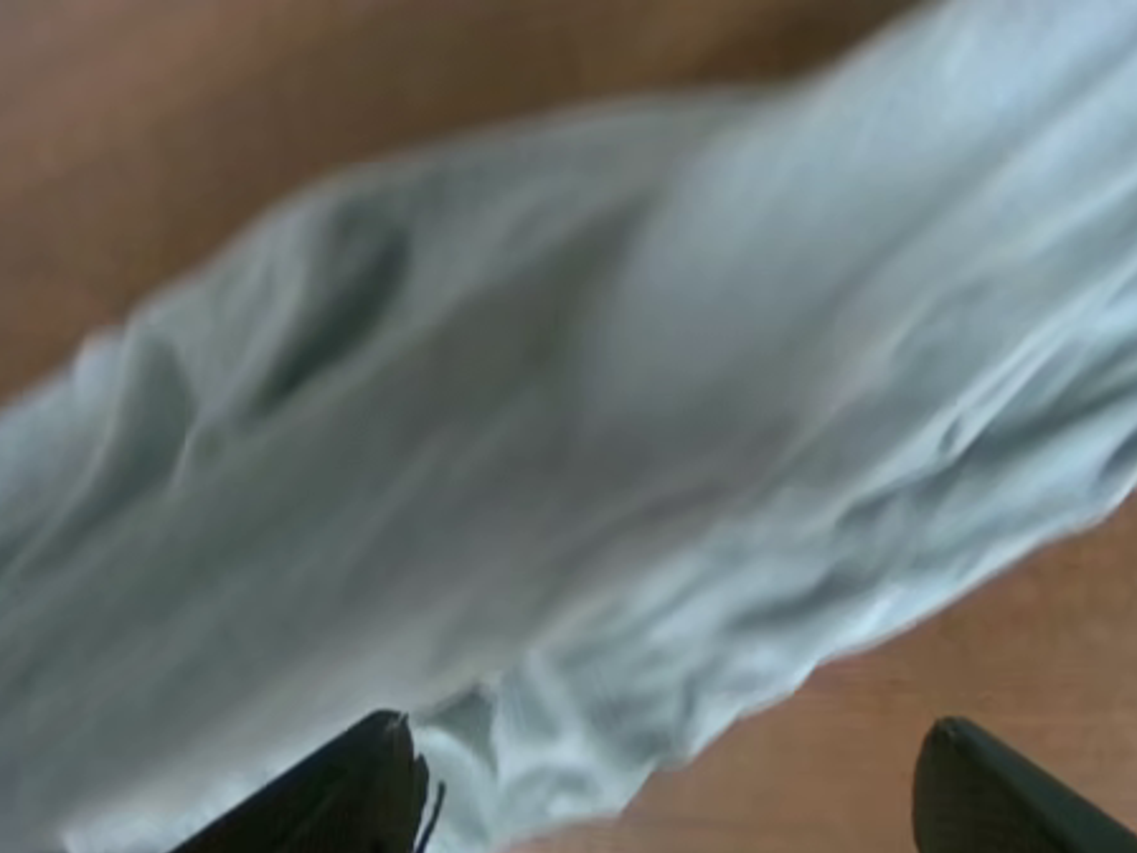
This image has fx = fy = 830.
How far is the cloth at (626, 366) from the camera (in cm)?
19.7
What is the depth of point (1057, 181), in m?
0.155
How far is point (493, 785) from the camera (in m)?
0.208
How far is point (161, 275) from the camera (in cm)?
26.9
